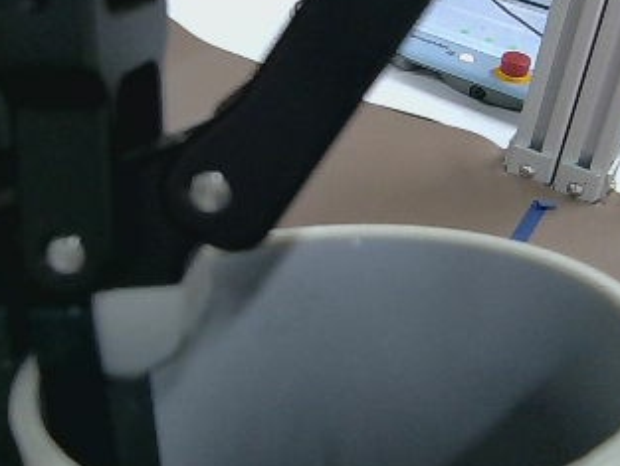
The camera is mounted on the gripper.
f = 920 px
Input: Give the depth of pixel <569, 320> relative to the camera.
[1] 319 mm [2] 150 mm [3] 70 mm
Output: [2] 150 mm
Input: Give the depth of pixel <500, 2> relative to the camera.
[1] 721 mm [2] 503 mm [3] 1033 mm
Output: [3] 1033 mm
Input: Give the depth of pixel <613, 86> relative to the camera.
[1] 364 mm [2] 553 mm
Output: [2] 553 mm
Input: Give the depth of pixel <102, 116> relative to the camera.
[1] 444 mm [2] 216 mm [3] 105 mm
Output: [3] 105 mm
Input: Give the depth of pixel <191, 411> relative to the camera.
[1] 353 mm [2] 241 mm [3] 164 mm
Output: [3] 164 mm
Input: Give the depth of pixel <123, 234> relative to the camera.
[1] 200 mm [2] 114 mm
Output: [2] 114 mm
